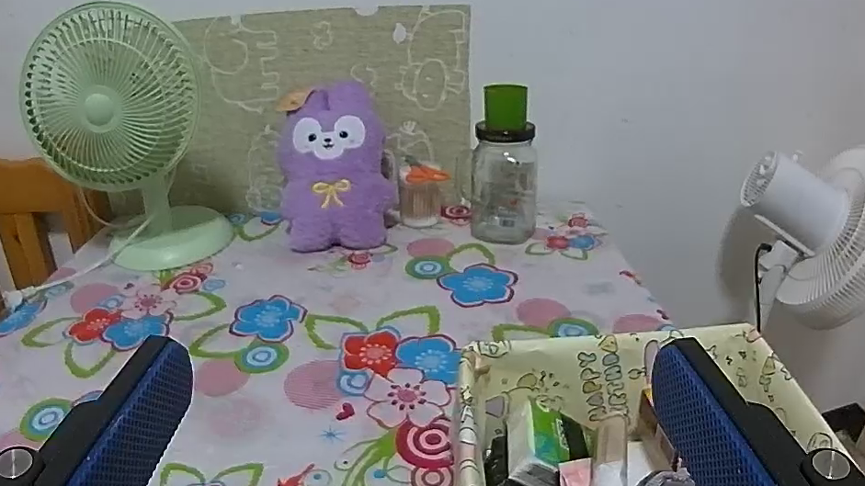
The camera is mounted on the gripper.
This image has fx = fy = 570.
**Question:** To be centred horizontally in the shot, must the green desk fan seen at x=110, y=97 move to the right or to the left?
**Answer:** Right

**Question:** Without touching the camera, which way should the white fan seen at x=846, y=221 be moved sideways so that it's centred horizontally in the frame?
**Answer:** Left

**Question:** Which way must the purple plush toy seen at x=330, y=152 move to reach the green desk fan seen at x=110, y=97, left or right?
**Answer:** Left

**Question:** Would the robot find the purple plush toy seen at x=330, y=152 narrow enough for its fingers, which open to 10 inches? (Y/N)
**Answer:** Y

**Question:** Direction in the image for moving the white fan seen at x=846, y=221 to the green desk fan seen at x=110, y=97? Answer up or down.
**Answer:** Up

